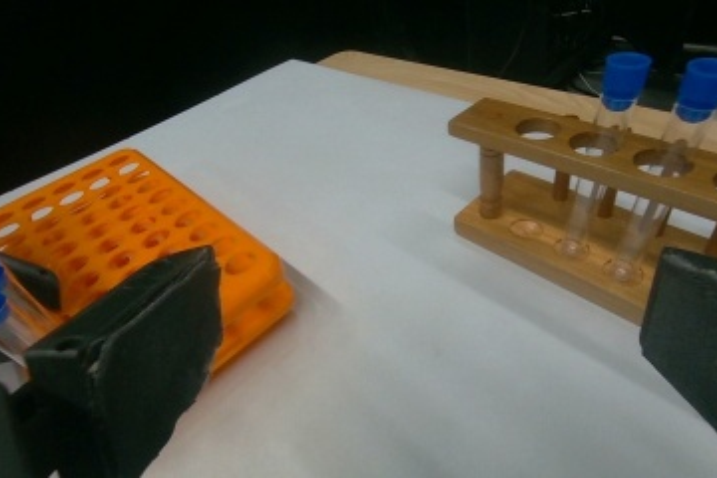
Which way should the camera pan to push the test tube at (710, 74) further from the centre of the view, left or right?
Left.
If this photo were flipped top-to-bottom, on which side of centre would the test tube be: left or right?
Right.
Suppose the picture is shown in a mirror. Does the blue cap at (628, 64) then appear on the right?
No.
